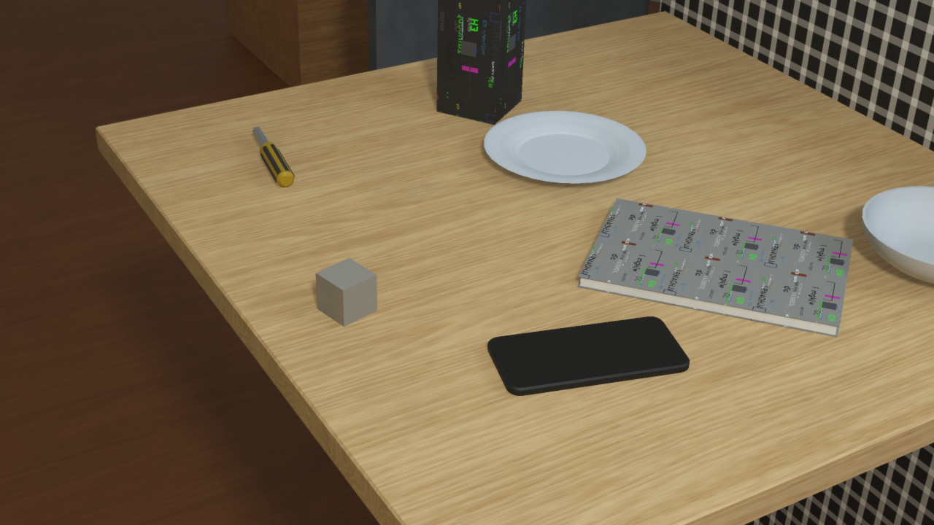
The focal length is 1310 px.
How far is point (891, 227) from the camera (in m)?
1.228
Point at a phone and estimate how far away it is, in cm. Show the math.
Position in the image: (587, 355)
Edge pixels: (496, 368), (678, 343)
Size in the image = sqrt((678 - 496)**2 + (368 - 343)**2) = 184 px
Physical size ~ 15.2 cm
Depth = focal length * physical size / size in the image = 1310 * 15.2 / 184 = 108.2 cm
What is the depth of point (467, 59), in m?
1.401
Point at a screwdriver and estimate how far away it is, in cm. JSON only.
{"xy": [273, 160], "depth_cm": 130.4}
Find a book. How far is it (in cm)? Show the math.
Position in the image: (721, 266)
Edge pixels: (596, 240), (845, 288)
Size in the image = sqrt((845 - 596)**2 + (288 - 240)**2) = 254 px
Physical size ~ 22.2 cm
Depth = focal length * physical size / size in the image = 1310 * 22.2 / 254 = 114.5 cm
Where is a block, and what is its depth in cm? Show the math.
Position in the image: (346, 292)
Edge pixels: (317, 305), (377, 278)
Size in the image = sqrt((377 - 317)**2 + (305 - 278)**2) = 66 px
Physical size ~ 5.7 cm
Depth = focal length * physical size / size in the image = 1310 * 5.7 / 66 = 113.1 cm
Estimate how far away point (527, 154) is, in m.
1.357
